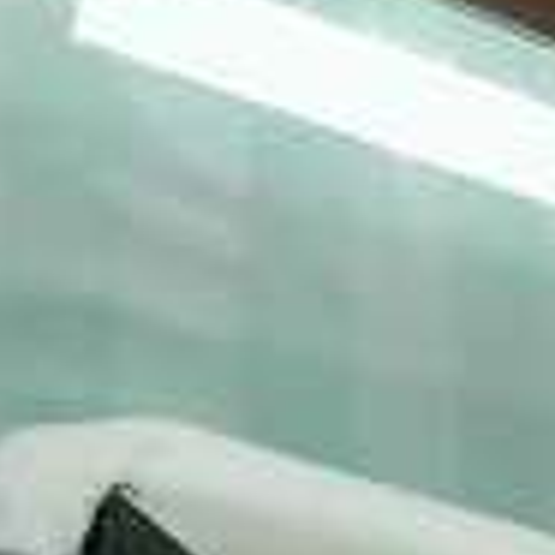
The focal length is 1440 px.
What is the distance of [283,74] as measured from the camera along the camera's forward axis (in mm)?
435

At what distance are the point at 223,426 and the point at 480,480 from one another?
9.0 cm

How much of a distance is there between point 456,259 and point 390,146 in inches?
1.60

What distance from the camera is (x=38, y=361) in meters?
0.36

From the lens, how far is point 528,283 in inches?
18.48

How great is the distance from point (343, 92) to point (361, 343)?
79mm

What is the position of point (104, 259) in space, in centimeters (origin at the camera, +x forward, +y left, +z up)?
(38.2, 4.6, 0.5)

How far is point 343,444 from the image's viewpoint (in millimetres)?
411

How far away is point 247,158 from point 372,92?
0.06 m

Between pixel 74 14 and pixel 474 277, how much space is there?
5.91 inches

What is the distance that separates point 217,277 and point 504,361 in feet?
0.34

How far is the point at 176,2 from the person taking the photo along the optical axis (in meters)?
0.42

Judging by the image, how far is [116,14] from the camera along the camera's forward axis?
40.5cm

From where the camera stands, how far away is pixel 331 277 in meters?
0.42

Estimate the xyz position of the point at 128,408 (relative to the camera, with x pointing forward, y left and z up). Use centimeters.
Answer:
(37.4, 3.9, -3.4)

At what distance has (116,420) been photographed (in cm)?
36.5

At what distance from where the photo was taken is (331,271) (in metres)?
0.42

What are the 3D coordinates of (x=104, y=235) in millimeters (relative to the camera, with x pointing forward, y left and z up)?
(384, 46, 11)
